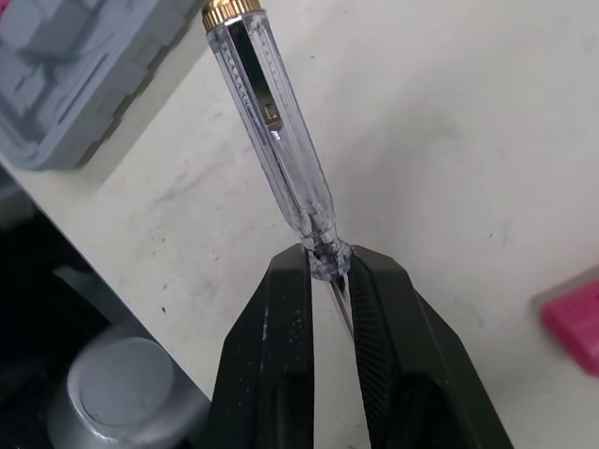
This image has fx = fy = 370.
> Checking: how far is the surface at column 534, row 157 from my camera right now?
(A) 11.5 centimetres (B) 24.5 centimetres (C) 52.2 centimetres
A
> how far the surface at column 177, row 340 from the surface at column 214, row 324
1.9 centimetres.
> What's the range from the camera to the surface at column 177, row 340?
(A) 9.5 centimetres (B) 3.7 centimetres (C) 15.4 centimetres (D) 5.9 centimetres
C
